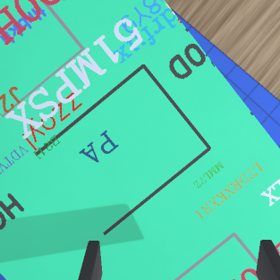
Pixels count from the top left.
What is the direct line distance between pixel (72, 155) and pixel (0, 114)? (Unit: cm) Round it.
4 centimetres

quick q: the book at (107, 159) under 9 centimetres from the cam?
no

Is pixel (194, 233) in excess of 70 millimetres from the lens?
yes

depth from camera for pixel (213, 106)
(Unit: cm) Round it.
It's 15 centimetres away.

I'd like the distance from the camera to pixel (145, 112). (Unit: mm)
Close to 154 millimetres.

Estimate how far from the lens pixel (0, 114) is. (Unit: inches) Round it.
It's 6 inches away.

